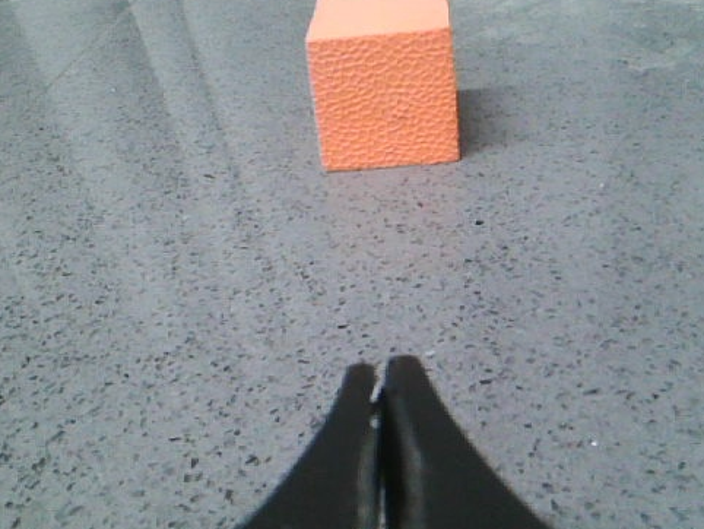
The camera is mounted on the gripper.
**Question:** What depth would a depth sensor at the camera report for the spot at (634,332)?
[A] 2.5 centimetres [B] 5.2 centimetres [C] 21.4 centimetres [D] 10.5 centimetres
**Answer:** [C]

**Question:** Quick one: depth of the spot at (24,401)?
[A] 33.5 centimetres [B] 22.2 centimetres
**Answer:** [B]

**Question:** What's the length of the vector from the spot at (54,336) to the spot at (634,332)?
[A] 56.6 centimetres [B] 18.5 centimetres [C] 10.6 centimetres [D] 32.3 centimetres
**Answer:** [B]

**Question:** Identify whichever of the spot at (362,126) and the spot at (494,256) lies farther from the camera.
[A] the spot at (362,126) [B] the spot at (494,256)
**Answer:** [A]

